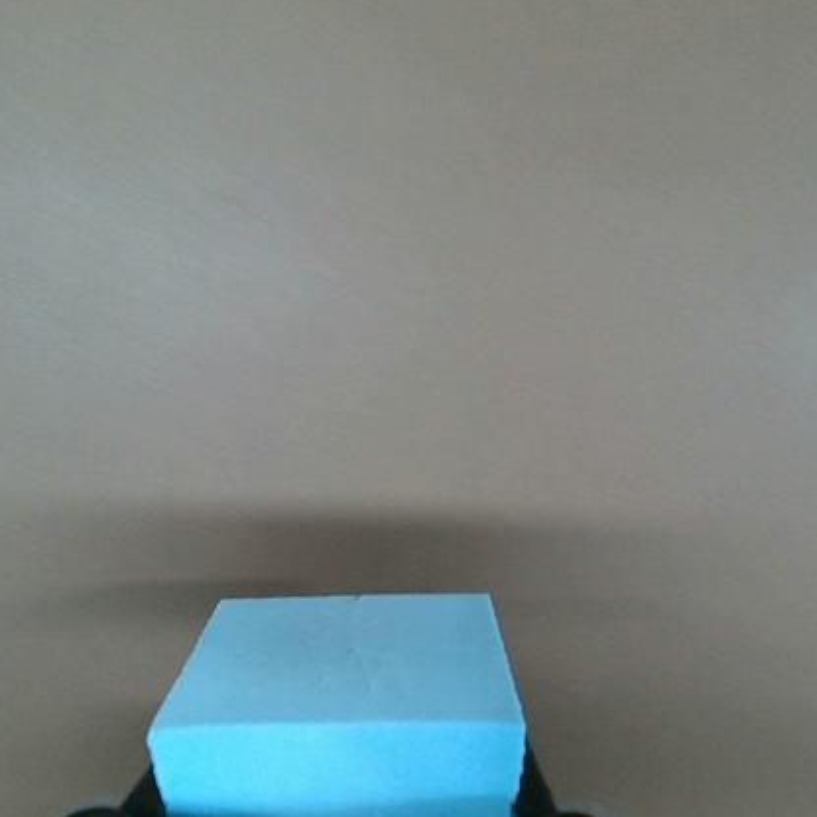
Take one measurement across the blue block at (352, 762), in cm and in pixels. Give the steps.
Real span ≈ 5.9 cm
Edges: (152, 762), (520, 762)
Span in pixels = 520 − 152 = 368 px
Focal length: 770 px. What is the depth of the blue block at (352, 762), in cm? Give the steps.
Distance from the camera = focal length × real span ÷ span in pixels = 770 × 5.9 ÷ 368 = 12.3 cm
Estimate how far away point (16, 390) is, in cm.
20.2
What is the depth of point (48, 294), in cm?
20.1
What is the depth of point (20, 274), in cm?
19.9
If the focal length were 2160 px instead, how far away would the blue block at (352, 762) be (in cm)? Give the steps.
Distance from the camera = focal length × real span ÷ span in pixels = 2160 × 5.9 ÷ 368 = 34.6 cm
